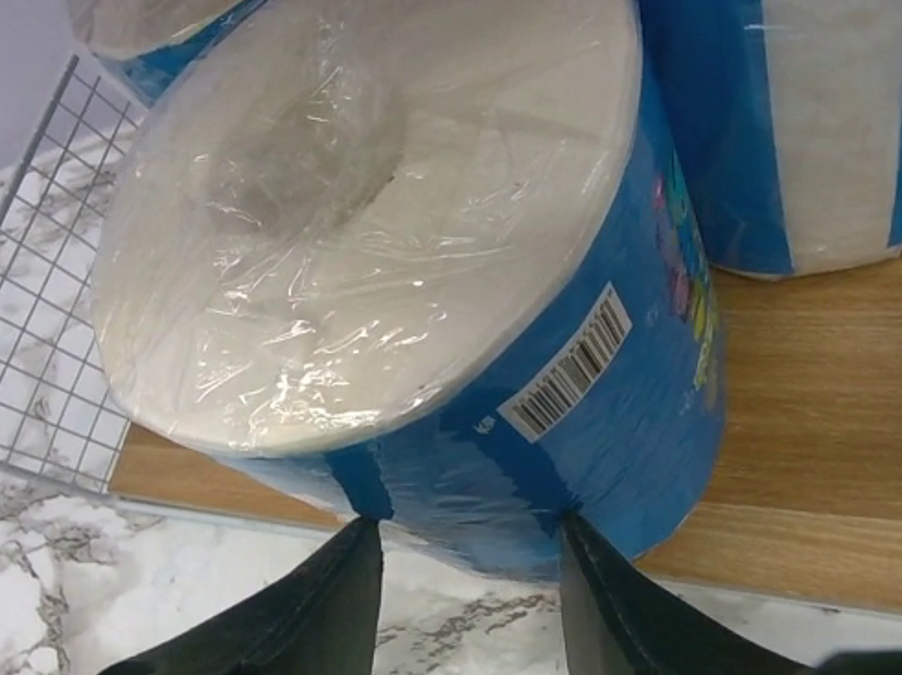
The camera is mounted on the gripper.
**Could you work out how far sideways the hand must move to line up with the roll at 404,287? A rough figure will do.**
7 mm left

